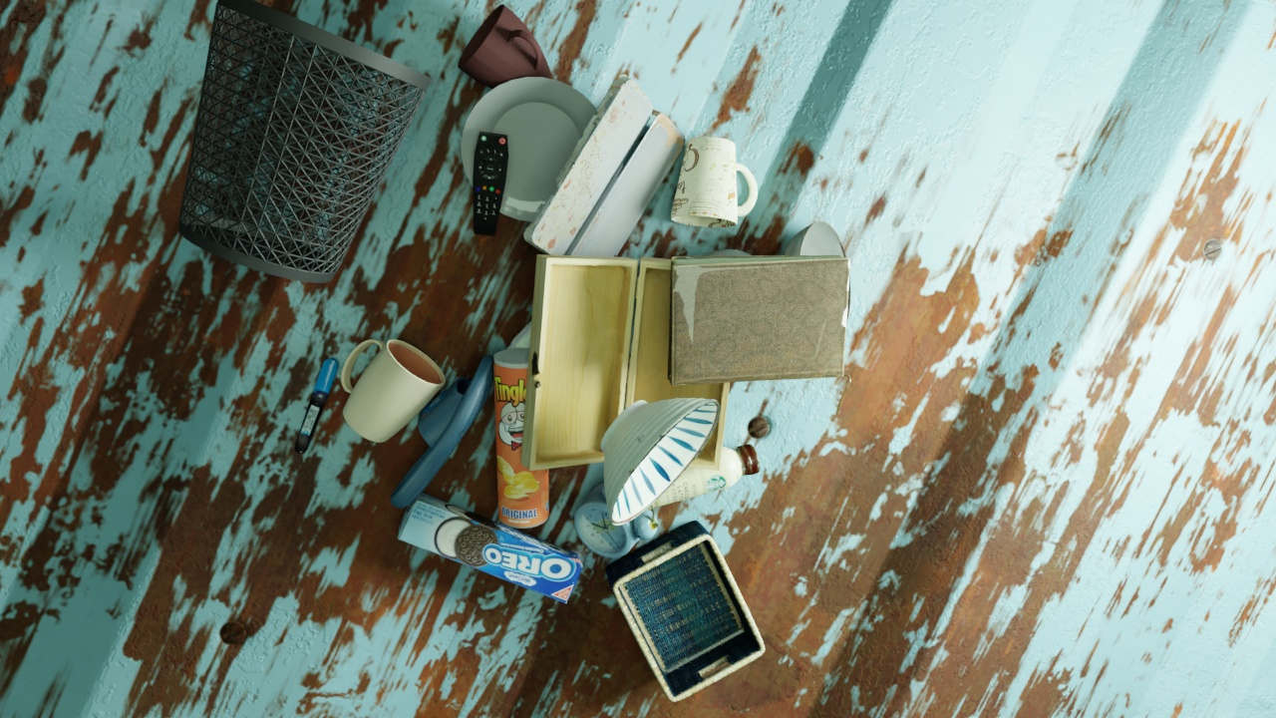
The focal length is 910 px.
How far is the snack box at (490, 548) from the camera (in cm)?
113.8
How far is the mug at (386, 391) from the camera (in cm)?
108.0
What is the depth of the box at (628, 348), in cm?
108.2
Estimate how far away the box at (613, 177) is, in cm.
107.0
